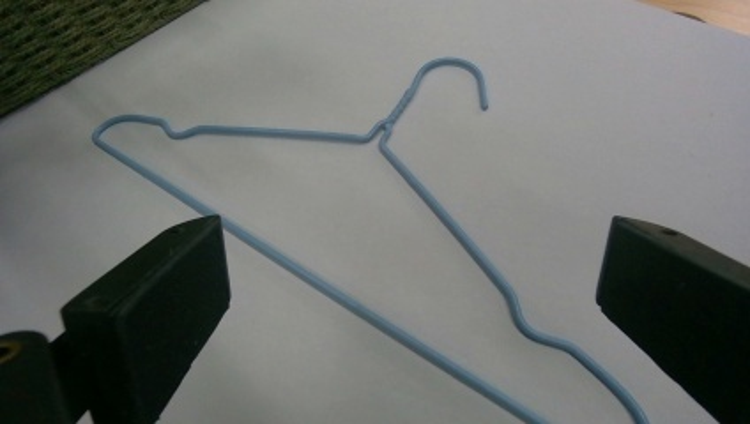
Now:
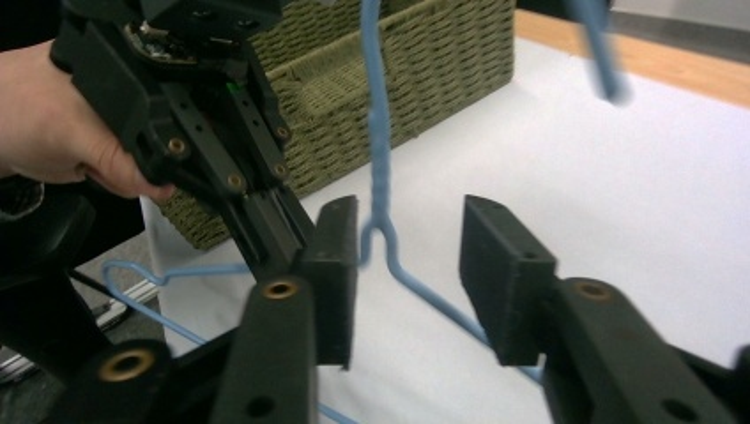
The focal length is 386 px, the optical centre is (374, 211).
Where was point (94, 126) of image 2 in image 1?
out of view
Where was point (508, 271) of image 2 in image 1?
on the gripper
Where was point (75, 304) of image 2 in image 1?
out of view
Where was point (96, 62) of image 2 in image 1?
out of view
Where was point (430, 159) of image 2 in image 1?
[222, 20]
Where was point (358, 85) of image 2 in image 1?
out of view
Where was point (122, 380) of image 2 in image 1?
on the gripper
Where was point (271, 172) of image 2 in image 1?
moved
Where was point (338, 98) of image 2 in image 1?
out of view
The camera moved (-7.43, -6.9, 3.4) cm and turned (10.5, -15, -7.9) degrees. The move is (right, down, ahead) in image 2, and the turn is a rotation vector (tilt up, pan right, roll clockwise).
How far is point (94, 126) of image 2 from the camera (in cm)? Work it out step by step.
Same point in image 1: out of view, so can't triangulate
Depth ≈ 16.8 cm
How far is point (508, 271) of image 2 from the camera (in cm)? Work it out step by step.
Same point in image 1: it moves with the camera, so can't triangulate
Depth ≈ 7.6 cm
